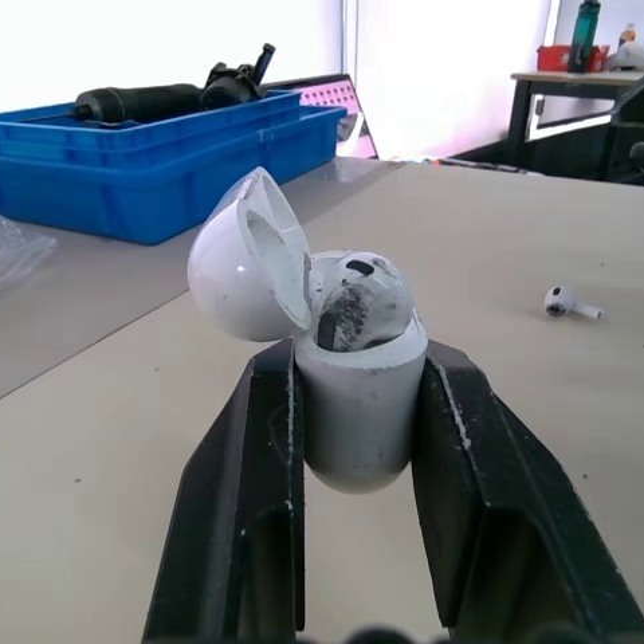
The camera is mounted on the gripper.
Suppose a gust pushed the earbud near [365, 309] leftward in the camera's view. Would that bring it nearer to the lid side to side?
Yes
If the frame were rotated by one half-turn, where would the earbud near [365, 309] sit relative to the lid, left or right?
Left
